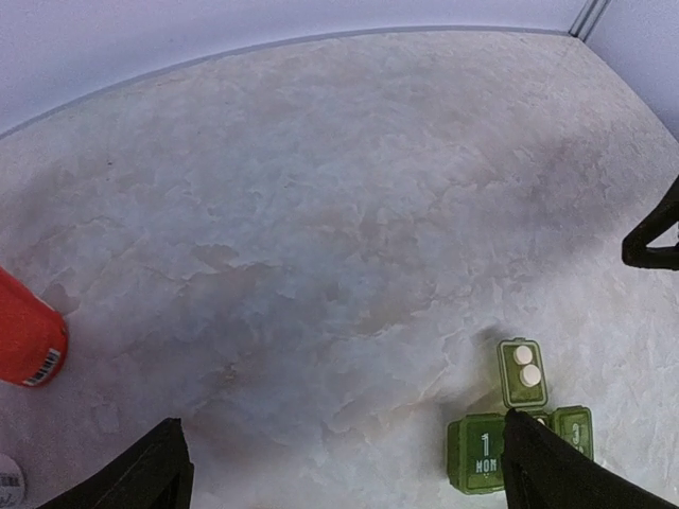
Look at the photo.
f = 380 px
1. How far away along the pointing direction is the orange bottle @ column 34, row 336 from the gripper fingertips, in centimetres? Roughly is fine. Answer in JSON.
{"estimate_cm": 5}
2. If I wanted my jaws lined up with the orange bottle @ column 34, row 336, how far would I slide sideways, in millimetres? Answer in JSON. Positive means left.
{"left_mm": 154}
